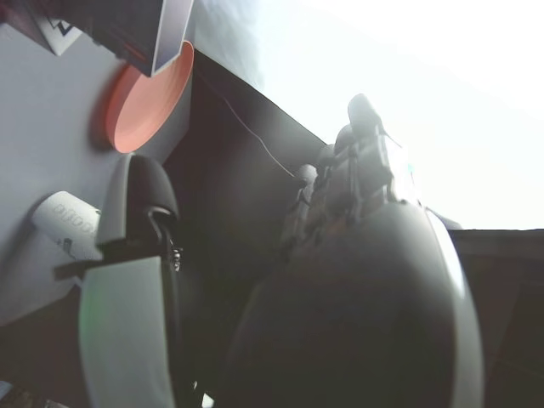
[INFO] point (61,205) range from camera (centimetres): 38.6
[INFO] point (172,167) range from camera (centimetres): 91.2
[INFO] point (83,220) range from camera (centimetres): 38.4
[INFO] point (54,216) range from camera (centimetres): 37.7
